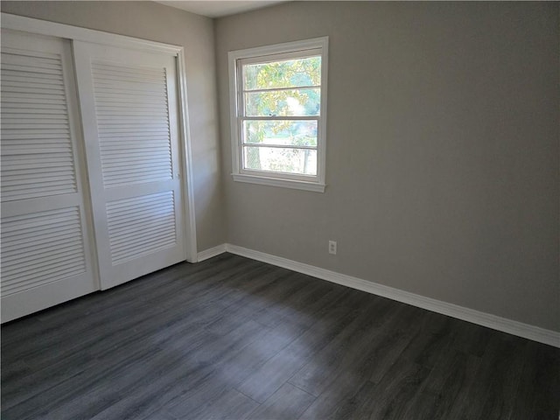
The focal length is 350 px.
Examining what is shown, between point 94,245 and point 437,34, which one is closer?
point 437,34

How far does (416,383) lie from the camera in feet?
6.40

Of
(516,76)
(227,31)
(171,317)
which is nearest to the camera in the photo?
(516,76)

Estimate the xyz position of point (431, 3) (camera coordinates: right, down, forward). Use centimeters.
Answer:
(103, -140, 234)

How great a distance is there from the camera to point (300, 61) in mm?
3084

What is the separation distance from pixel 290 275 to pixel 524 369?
192 centimetres

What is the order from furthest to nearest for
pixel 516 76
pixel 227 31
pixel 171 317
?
1. pixel 227 31
2. pixel 171 317
3. pixel 516 76

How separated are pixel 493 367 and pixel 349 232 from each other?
1.40 metres

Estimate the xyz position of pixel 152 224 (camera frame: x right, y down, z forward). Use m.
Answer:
(-1.22, 0.14, 3.31)

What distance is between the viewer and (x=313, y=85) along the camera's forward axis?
3035mm

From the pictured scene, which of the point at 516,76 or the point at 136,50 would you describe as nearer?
the point at 516,76

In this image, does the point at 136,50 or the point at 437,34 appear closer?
the point at 437,34

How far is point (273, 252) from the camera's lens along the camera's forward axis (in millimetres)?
3633

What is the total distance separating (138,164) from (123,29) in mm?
1097

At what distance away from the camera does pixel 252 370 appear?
6.79ft

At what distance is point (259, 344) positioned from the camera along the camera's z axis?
2.32m

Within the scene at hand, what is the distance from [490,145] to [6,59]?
10.6ft

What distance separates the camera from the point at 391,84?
2.60 m

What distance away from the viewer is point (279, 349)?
89.2 inches

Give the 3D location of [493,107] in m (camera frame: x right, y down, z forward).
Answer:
(1.38, -0.66, 2.24)

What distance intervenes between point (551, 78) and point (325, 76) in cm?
153

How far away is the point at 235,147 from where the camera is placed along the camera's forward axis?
3.66 metres

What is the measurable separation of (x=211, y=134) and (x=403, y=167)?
6.61 ft
